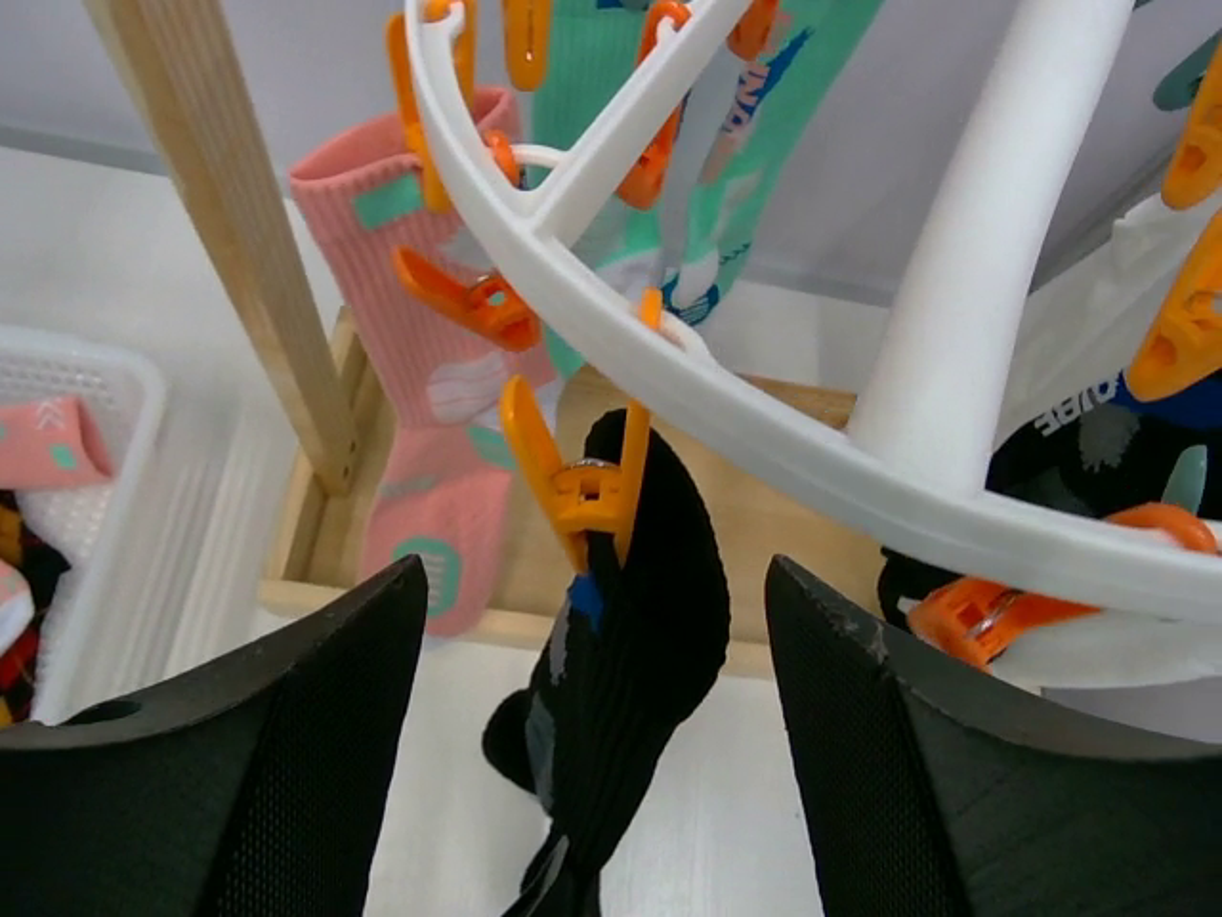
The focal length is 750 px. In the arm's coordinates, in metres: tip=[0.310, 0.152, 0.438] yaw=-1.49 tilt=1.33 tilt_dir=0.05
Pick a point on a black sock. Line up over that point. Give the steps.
Black sock: at (642, 648)
Going straight down, the gripper lands at: (503, 753)
Error right in the picture ≈ 0.027 m
Error up in the picture ≈ 0.002 m
Picture right, in the arm's axes = (cos(yaw), sin(yaw)) = (cos(-1.49), sin(-1.49)) = (0.081, -0.997)
Picture up, in the arm's axes = (-sin(yaw), cos(yaw)) = (0.997, 0.081)
Move = error right × picture right + error up × picture up = 0.027 × (0.081, -0.997) + 0.002 × (0.997, 0.081) = (0.004, -0.027) m
Target = tip + move = (0.310, 0.152) + (0.004, -0.027) = (0.314, 0.125) m
Length of the move = √(0.004² + (-0.027)²) = 0.027 m
Lined up to begin with (within 0.02 m)? 0.027 ≥ 0.02, so no
